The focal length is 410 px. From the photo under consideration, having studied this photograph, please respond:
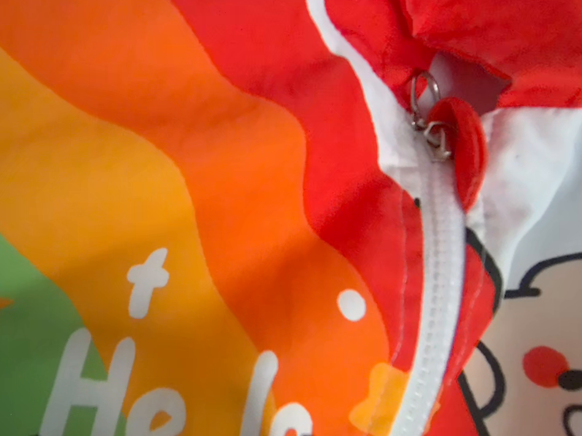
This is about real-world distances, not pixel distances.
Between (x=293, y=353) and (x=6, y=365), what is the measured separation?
7.3cm

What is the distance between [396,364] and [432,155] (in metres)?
0.063

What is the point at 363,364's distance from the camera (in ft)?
0.417

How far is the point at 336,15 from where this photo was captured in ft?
0.459

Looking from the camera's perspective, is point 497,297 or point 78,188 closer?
point 78,188

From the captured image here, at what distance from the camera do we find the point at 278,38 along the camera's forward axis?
125 mm

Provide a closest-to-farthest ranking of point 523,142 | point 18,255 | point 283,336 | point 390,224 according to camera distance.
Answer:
point 18,255 < point 283,336 < point 390,224 < point 523,142

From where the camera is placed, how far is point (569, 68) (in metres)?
0.156

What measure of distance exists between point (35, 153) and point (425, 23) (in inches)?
5.17

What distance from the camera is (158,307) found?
9.8cm

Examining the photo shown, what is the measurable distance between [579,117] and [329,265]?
10.1cm

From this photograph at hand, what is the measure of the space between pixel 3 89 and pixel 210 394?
0.086 m

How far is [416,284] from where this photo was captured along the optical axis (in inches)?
5.50

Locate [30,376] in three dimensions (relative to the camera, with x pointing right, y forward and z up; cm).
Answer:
(-5.7, 7.9, -3.3)

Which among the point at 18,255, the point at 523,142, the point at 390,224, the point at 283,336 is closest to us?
the point at 18,255

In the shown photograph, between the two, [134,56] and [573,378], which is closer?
[134,56]

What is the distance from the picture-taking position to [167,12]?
0.344 ft

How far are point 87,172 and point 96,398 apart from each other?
0.050 meters

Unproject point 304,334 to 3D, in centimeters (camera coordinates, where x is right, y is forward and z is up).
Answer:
(0.2, 11.8, -3.0)

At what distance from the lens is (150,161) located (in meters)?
0.098

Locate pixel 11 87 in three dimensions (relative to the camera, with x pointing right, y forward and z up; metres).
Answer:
(-0.065, 0.084, 0.029)

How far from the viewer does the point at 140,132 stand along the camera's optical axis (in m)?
0.098
